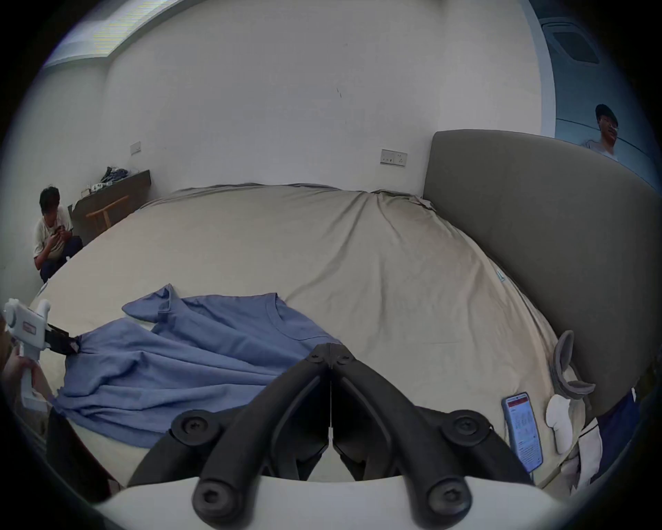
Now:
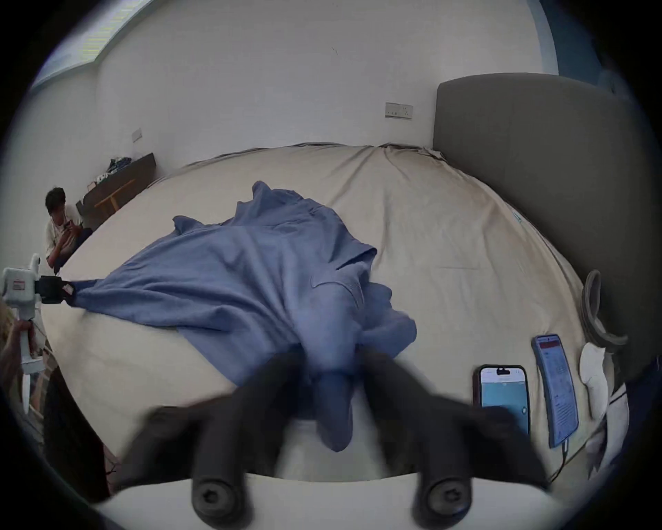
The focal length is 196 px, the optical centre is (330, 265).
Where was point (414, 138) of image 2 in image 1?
[406, 186]
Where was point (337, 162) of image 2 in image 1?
[333, 214]
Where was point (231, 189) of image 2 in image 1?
[229, 236]
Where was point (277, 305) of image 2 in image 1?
hidden
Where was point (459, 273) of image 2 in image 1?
[443, 348]
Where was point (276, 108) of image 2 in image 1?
[275, 145]
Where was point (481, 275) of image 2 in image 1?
[462, 348]
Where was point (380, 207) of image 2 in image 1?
[376, 278]
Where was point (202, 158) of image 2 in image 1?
[197, 185]
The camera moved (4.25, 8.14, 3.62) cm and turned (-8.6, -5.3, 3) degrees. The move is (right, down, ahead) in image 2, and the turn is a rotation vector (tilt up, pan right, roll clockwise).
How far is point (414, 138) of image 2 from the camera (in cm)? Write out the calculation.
In image 1: (406, 186)
Lens distortion: too large to triangulate
Estimated depth ≈ 105.6 cm
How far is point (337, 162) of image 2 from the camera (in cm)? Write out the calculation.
In image 1: (333, 214)
Lens distortion: too large to triangulate
Estimated depth ≈ 72.2 cm
